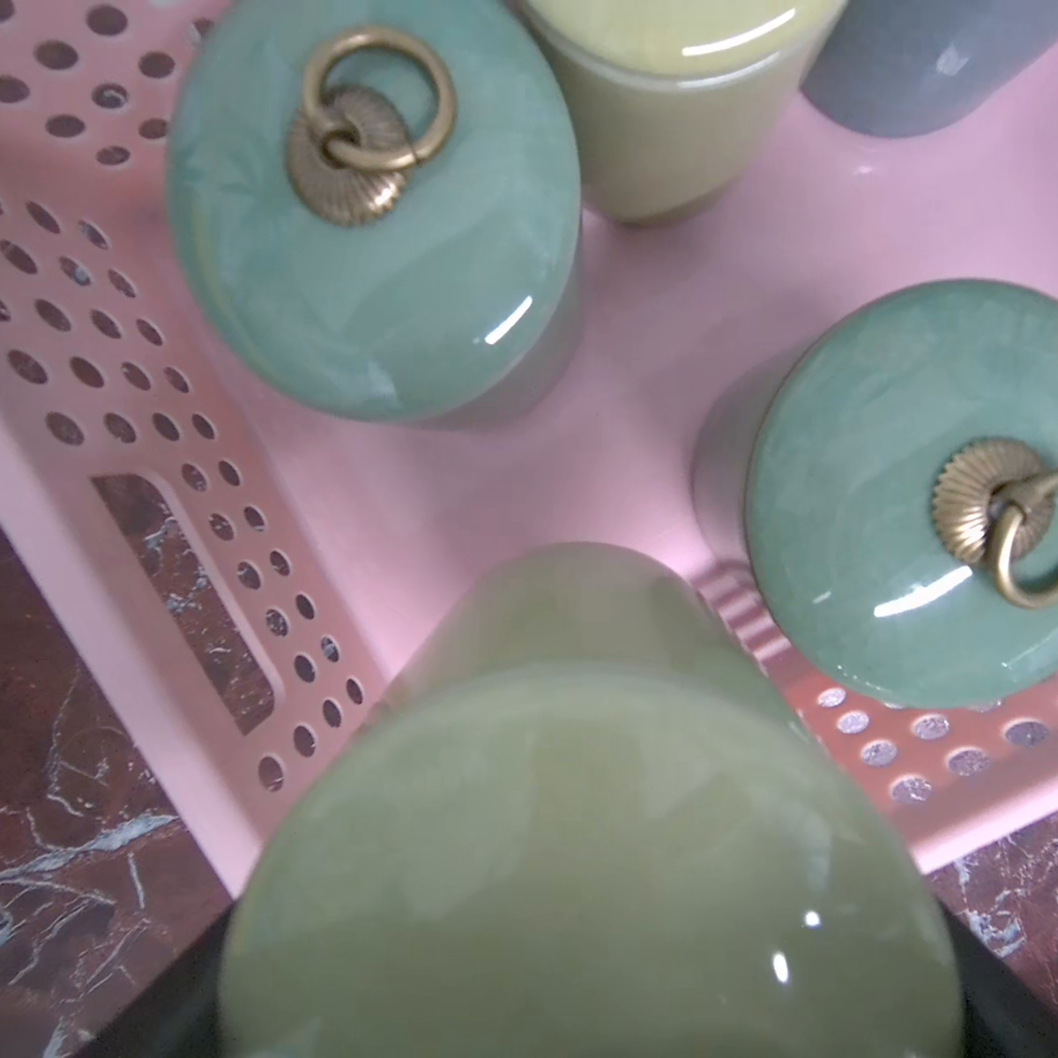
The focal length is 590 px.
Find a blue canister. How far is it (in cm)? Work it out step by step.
Pixel: (373, 192)
Opposite edges: (168, 212), (579, 212)
Span in the image = 579 - 168 = 411 px
Actual span: about 7.7 cm
Depth = focal length * actual span / span in the image = 590 * 7.7 / 411 = 11.1 cm
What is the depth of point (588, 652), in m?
0.067
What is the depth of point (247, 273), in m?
0.108
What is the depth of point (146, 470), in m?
0.154
